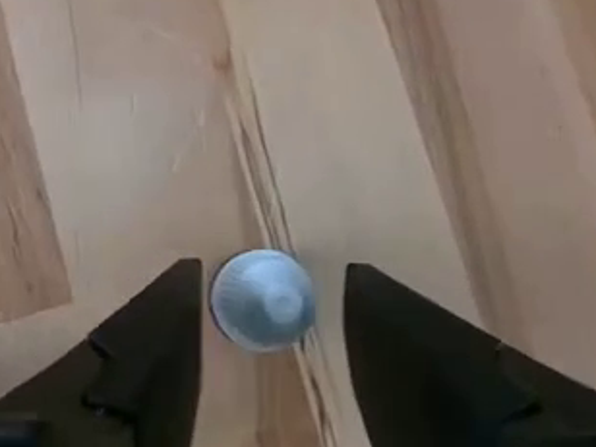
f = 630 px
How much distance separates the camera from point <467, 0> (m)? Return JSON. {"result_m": 0.158}
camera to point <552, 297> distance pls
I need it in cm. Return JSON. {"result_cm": 15.5}
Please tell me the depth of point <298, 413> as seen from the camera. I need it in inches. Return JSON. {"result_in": 5.5}
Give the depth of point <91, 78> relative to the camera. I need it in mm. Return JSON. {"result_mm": 138}
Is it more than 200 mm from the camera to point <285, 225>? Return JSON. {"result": false}
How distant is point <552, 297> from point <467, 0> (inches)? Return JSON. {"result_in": 2.9}
